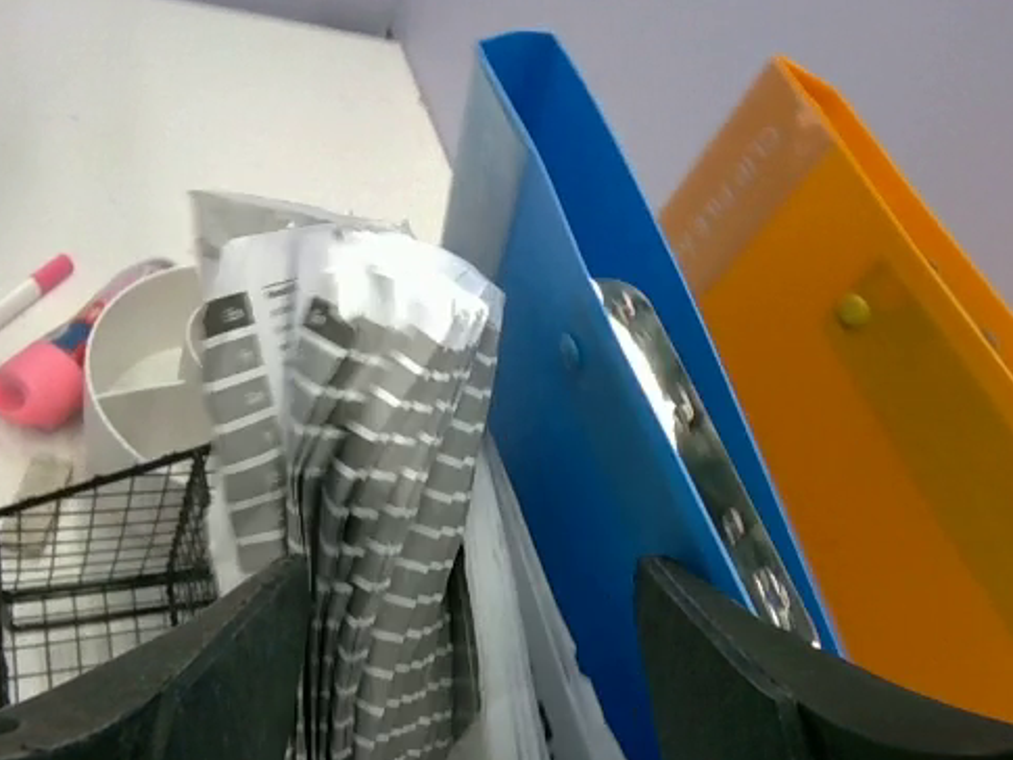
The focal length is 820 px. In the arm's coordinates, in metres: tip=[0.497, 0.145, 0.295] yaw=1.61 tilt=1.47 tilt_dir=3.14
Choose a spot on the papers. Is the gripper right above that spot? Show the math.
Papers: at (356, 483)
Going straight down, the gripper lands at: (448, 596)
Gap right in the picture ≈ -0.023 m
Gap up in the picture ≈ 0.012 m
Picture right, in the arm's axes = (cos(yaw), sin(yaw)) = (cos(1.61), sin(1.61)) = (-0.039, 0.999)
Picture up, in the arm's axes = (-sin(yaw), cos(yaw)) = (-0.999, -0.039)
Move = gap right * picture right + gap up * picture up = -0.023 * (-0.039, 0.999) + 0.012 * (-0.999, -0.039) = (-0.011, -0.023) m
New position = tip + move = (0.497, 0.145) + (-0.011, -0.023) = (0.486, 0.122) m
Distance to move = sqrt((-0.011)^2 + (-0.023)^2) = 0.025 m
Lined up (within 0.02 m)? 0.025 >= 0.02, so no
